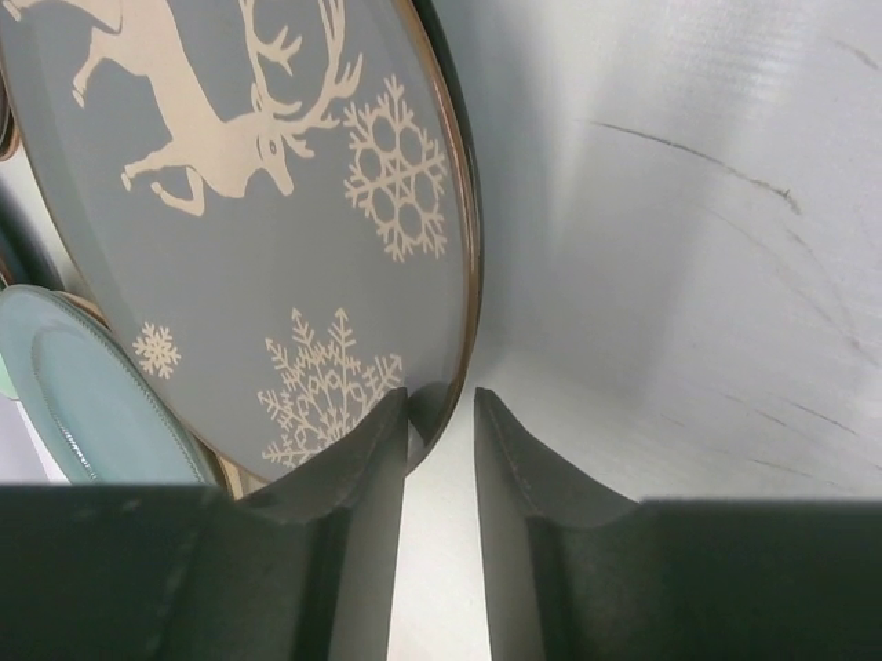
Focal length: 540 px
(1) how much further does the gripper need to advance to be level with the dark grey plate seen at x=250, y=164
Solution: 6.7 cm
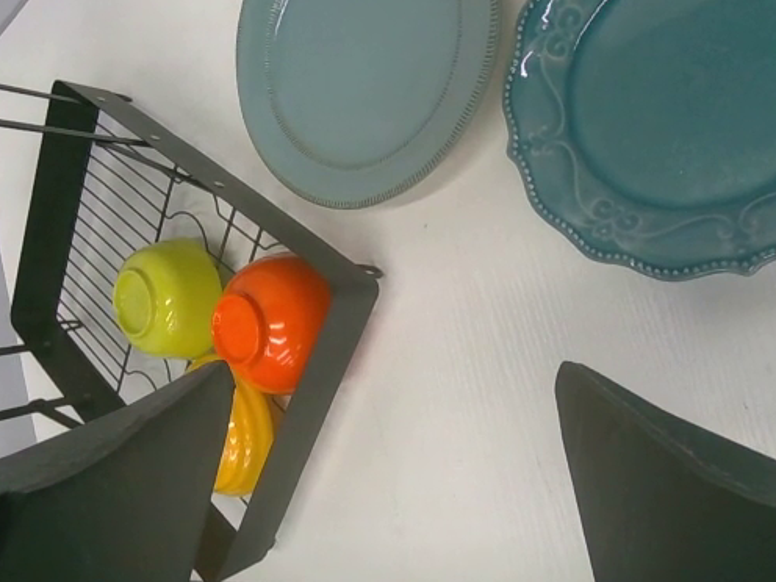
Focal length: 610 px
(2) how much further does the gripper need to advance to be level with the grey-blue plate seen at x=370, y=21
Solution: 32.5 cm
